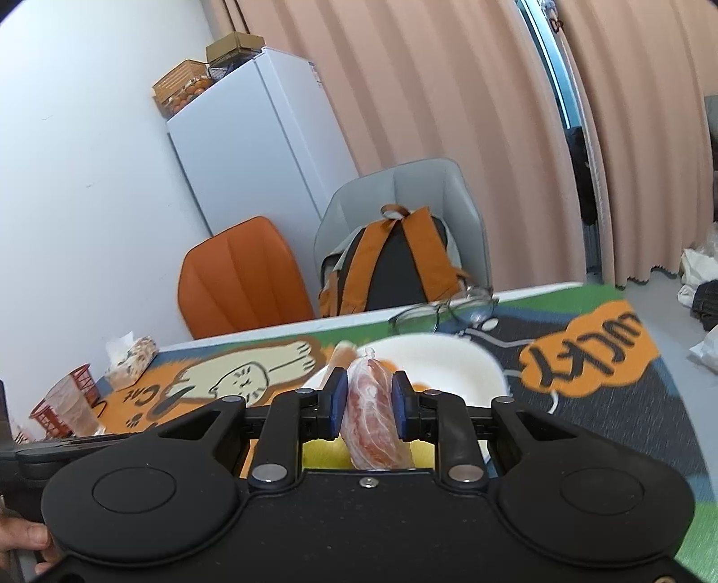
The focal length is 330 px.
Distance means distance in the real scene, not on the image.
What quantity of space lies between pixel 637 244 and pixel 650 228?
0.364 ft

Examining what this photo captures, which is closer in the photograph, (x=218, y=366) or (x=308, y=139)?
(x=218, y=366)

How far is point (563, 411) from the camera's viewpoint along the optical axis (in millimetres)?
230

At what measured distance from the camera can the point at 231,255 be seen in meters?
1.131

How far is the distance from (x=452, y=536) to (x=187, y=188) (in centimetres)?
143.5

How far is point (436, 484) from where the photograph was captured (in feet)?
0.180

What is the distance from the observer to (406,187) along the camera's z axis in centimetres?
80.8

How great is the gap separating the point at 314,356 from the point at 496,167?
3.919ft

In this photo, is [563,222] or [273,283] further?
[563,222]

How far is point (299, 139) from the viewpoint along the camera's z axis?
989mm

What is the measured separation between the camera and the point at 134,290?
2.977 feet

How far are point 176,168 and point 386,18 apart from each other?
1.083 meters

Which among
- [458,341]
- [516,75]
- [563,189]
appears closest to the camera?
[458,341]

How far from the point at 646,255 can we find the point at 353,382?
174.9 cm

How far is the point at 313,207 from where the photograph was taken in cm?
109.2

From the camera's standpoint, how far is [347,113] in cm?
133.2

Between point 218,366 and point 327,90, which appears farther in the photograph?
point 327,90

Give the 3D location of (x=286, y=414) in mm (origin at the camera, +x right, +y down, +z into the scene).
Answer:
(-22, 31, 82)

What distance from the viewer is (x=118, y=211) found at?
0.867 meters

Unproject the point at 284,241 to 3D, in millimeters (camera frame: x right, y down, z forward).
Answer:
(-279, -184, 1073)

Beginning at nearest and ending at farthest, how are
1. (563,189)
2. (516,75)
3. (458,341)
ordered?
(458,341) < (516,75) < (563,189)

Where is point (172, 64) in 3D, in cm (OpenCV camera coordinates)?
(-89.6, -106.2, 105.0)

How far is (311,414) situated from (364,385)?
0.107 feet
